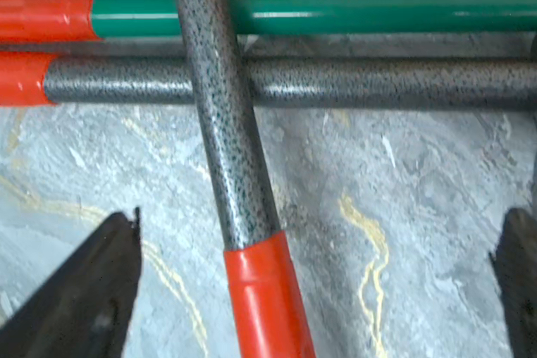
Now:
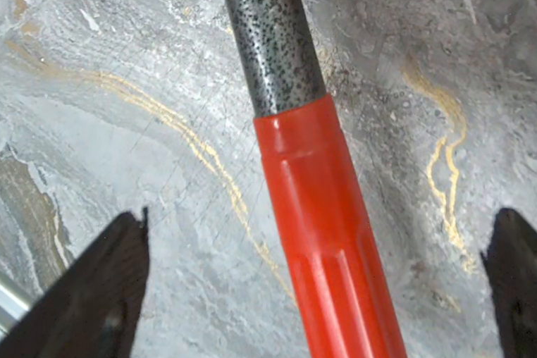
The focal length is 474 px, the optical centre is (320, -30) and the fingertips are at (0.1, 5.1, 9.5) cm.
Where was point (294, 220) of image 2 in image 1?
[251, 337]
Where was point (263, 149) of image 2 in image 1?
[229, 278]
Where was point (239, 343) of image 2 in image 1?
out of view
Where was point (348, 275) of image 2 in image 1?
out of view
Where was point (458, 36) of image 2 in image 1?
[382, 177]
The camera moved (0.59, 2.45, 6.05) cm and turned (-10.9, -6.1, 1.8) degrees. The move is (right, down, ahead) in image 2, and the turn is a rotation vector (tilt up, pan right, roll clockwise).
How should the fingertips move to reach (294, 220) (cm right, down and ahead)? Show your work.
Match in image 1: (251, 337)
Lens distortion: small
Corrected for the turn = (251, 337) rotated by (10.9, 6.1, -1.8) degrees = (316, 209)
Shift in x = 316 − 294 = 22 px
Pixels from centre = 316 − 320 = -4 px
Depth = (focal length × move right − pixels from centre × move ahead) ÷ shift = (474 × 0.59 − (-4) × 6.05) ÷ 22 = (279.66 − (-24.2)) ÷ 22 = 303.86 ÷ 22 = 13.8 cm
Right of the camera ≈ -0.7 cm
Down from the camera ≈ 6.8 cm
Offset = (right, down, depth) − fingertips = (-0.7, 6.8, 13.8) − (0.1, 5.1, 9.5) = (-0.8, 1.7, 4.3) cm
Would closing now pinch that exact spot? no
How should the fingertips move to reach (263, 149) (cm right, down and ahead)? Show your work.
Match in image 1: (229, 278)
Lens distortion: small
Corrected for the turn = (229, 278) rotated by (10.9, 6.1, -1.8) degrees = (294, 161)
Shift in x = 294 − 263 = 31 px
Pixels from centre = 294 − 320 = -26 px
Depth = (focal length × move right − pixels from centre × move ahead) ÷ shift = (474 × 0.59 − (-26) × 6.05) ÷ 31 = (279.66 − (-157.3)) ÷ 31 = 436.96 ÷ 31 = 14.1 cm
Right of the camera ≈ -1.7 cm
Down from the camera ≈ 5.0 cm
Offset = (right, down, depth) − fingertips = (-1.7, 5.0, 14.1) − (0.1, 5.1, 9.5) = (-1.8, -0.1, 4.6) cm
Would closing now pinch that exact spot? no
